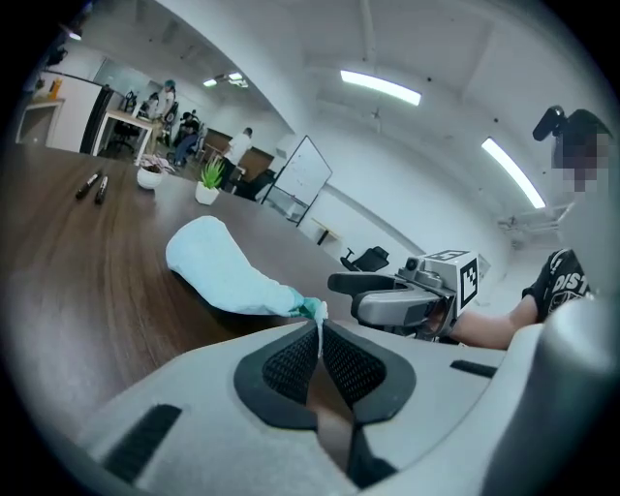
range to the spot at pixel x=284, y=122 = 2.59 m.
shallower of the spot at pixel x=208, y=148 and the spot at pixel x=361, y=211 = The spot at pixel x=361, y=211.
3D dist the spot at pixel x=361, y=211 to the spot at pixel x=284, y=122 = 2.60 m.
